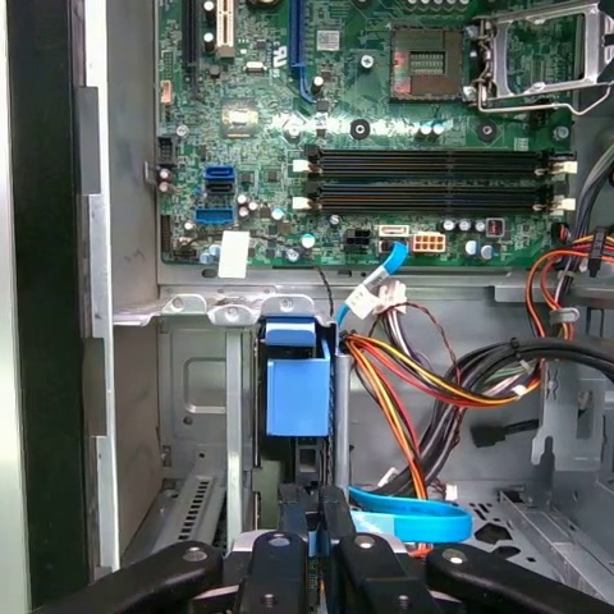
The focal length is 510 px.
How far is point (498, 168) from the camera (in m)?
0.296
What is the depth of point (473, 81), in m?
0.294
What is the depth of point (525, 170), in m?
0.296
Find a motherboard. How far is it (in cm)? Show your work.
Location: (326, 133)
Edge pixels: (157, 133), (569, 133)
Apparent size = 569 - 157 = 412 px
Real size: about 24.5 cm
Depth = focal length * real size / apparent size = 510 * 24.5 / 412 = 30.3 cm
